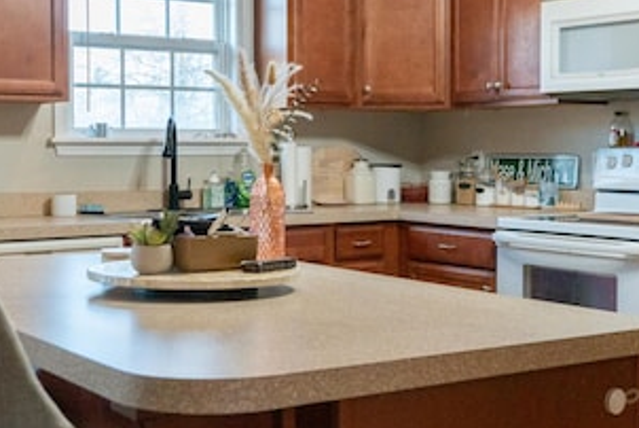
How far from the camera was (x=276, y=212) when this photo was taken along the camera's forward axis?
7.03 feet

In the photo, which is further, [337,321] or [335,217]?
[335,217]

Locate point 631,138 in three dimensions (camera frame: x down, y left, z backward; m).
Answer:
(-0.31, -1.28, -4.11)

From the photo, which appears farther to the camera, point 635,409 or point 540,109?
point 540,109

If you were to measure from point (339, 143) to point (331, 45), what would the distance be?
583 mm

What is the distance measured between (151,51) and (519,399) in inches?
139

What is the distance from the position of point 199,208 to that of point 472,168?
52.2 inches

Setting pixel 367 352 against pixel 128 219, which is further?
pixel 128 219

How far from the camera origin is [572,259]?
354cm

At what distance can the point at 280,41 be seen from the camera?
4655 mm

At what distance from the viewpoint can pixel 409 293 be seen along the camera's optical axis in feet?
6.43

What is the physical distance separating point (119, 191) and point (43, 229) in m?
0.81

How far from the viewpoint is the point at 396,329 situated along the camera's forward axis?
61.1 inches

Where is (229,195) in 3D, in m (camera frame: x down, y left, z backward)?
(-0.08, 0.39, -4.52)

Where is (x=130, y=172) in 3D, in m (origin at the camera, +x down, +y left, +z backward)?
(-0.18, 0.81, -4.55)

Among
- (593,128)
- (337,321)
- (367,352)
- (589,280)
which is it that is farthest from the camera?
(593,128)

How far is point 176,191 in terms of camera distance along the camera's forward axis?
14.3ft

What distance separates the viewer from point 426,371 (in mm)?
1338

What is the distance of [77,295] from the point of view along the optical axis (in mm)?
2010

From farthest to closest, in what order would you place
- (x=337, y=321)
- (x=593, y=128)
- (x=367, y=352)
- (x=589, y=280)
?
(x=593, y=128) → (x=589, y=280) → (x=337, y=321) → (x=367, y=352)

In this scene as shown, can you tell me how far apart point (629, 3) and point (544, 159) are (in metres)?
1.06

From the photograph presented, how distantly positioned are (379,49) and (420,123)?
2.36 feet

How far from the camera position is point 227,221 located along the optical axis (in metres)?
2.11
